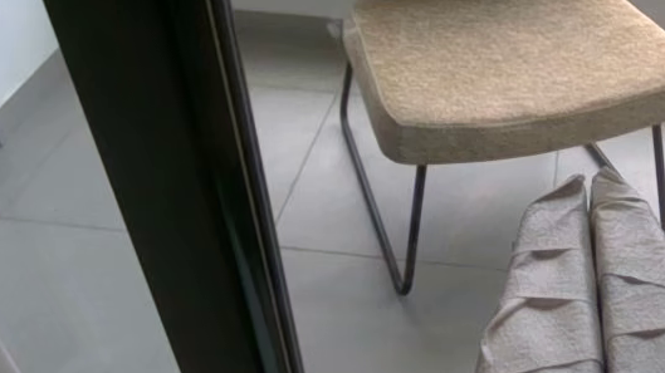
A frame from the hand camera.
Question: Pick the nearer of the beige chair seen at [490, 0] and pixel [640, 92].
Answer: Closer: pixel [640, 92]

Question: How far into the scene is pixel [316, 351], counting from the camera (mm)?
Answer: 1492 millimetres or so.

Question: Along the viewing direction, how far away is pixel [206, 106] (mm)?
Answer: It's 624 millimetres away.

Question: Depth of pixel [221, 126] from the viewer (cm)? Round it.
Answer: I'd estimate 63 centimetres.

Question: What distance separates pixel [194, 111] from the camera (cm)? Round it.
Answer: Maybe 63 centimetres.

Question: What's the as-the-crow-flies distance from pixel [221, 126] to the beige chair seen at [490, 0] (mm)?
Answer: roughly 1194 millimetres

